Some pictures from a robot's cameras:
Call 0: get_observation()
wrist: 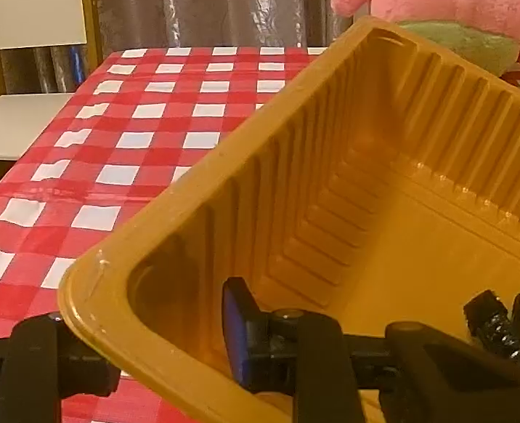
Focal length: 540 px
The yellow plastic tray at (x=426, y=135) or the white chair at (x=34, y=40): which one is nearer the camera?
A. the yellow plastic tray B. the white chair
A
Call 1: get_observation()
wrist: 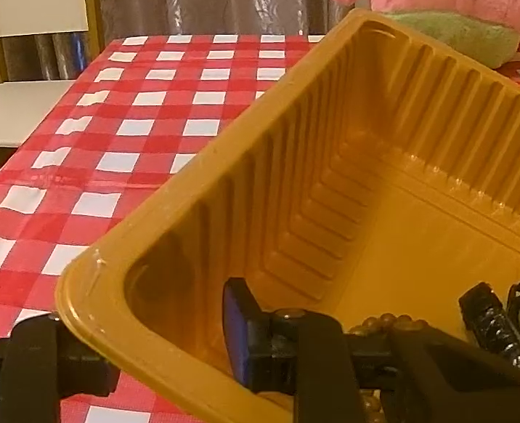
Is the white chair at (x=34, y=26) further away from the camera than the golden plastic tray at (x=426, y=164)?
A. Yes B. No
A
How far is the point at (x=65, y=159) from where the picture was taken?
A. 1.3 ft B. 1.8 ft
A
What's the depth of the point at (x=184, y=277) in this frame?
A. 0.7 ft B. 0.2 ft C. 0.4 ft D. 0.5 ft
D
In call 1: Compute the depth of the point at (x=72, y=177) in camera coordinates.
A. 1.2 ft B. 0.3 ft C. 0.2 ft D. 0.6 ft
A
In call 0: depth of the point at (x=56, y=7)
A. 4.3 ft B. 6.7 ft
A
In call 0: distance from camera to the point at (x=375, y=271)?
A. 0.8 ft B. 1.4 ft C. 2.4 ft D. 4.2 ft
A
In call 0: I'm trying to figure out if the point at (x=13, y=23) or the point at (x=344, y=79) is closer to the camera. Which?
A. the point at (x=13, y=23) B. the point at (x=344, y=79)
B
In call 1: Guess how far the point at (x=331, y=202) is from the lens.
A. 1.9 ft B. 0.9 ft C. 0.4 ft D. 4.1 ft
B
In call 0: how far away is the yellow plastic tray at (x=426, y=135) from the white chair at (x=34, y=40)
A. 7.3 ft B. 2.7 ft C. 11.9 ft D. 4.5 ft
D
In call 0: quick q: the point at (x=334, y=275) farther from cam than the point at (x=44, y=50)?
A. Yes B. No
B
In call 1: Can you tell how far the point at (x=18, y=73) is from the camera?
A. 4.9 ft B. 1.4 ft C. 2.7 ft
A
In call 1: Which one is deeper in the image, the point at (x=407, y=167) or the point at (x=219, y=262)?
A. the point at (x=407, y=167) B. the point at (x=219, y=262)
A
